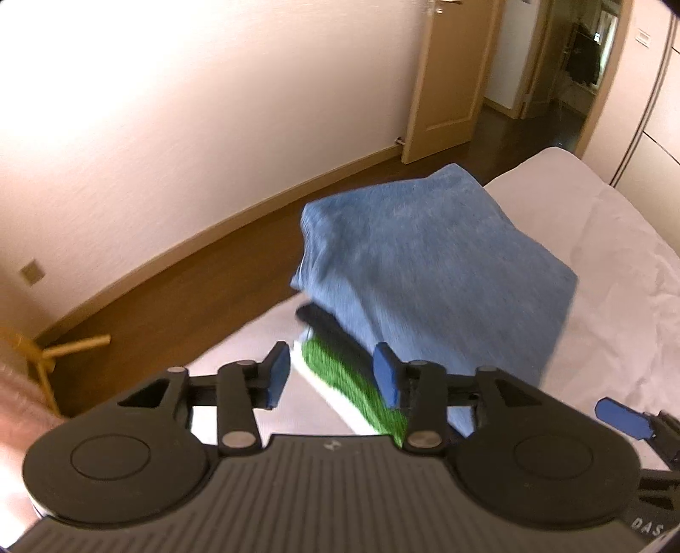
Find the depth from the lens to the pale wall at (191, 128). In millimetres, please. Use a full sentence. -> The pale wall at (191, 128) has a depth from the camera of 912 millimetres.
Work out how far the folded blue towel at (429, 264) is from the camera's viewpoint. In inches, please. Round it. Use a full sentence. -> The folded blue towel at (429, 264) is at a depth of 12 inches.
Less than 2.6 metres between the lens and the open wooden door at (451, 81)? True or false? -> True
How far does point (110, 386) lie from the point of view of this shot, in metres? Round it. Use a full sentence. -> Point (110, 386) is at a depth of 0.86 metres.
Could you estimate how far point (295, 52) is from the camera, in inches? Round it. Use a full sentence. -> Point (295, 52) lies at roughly 37 inches from the camera.
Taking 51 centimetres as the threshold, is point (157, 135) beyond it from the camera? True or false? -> True
